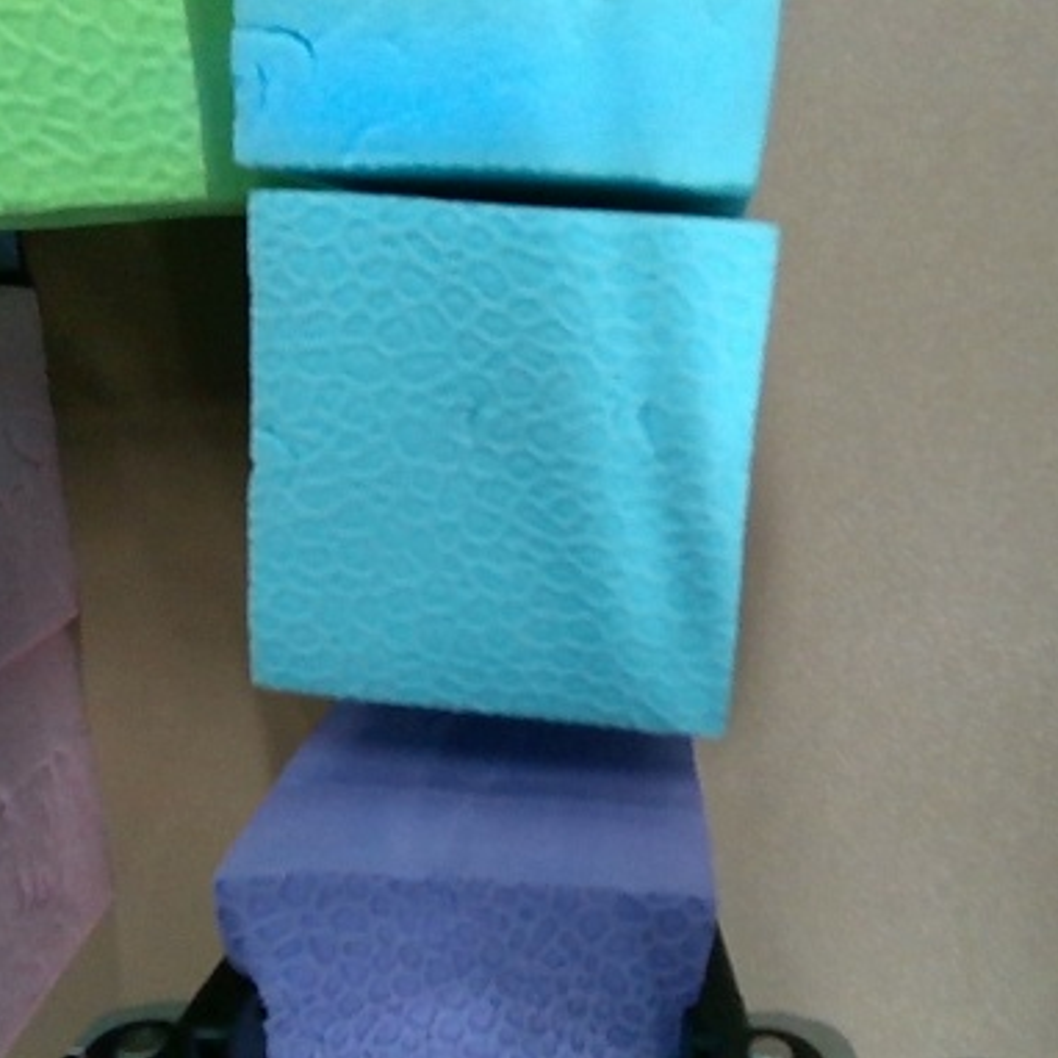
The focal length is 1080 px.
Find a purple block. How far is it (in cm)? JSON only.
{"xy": [469, 918], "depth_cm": 12.8}
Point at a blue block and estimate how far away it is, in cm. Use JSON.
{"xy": [505, 394], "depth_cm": 12.0}
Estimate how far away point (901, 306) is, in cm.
16.8
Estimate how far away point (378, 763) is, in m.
0.156
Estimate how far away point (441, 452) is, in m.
0.122
